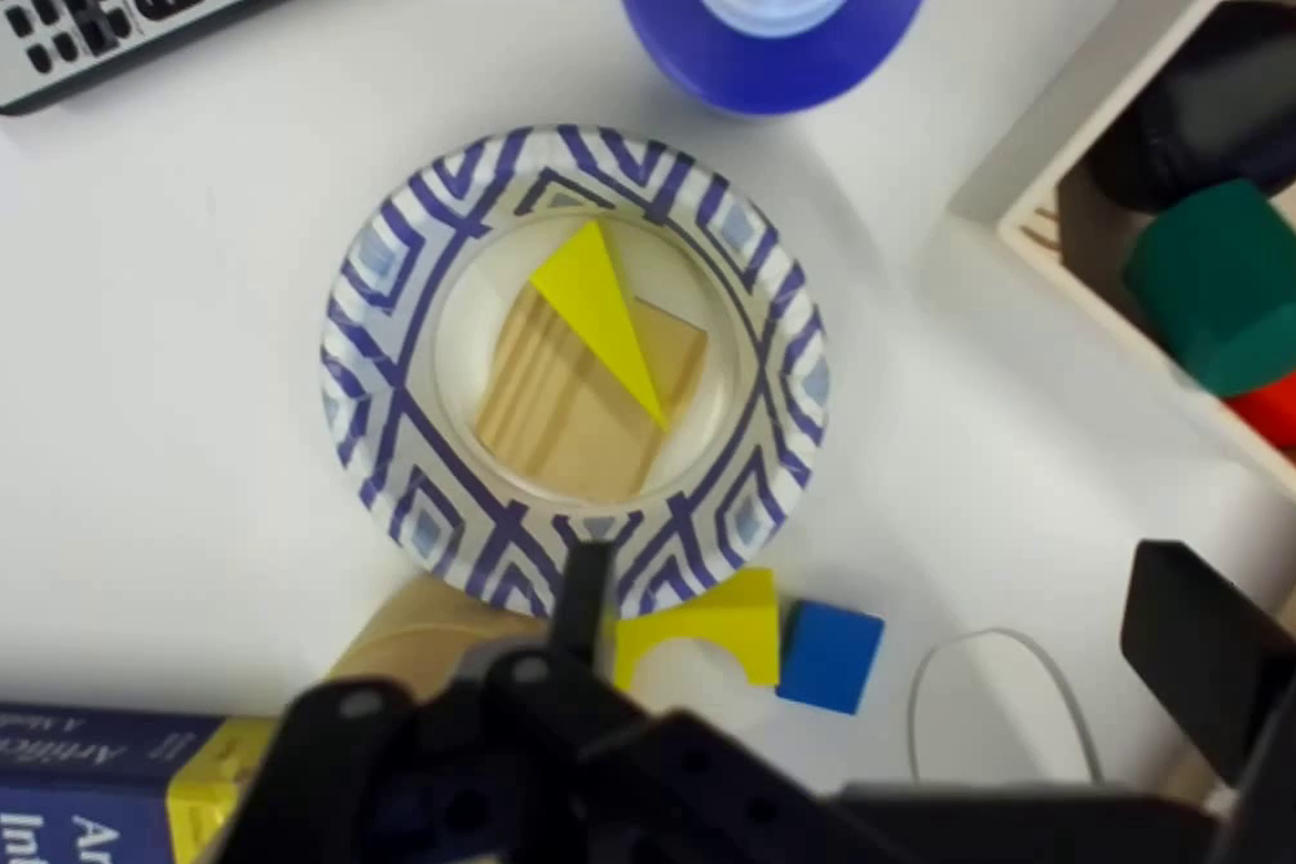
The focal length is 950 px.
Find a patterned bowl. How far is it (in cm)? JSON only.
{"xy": [489, 532], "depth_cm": 30.6}
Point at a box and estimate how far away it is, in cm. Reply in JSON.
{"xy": [1035, 205], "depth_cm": 23.1}
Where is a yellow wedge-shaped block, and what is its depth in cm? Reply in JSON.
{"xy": [581, 286], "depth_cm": 29.5}
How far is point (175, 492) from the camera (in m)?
0.34
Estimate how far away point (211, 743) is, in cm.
34.7
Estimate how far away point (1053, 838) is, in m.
0.09
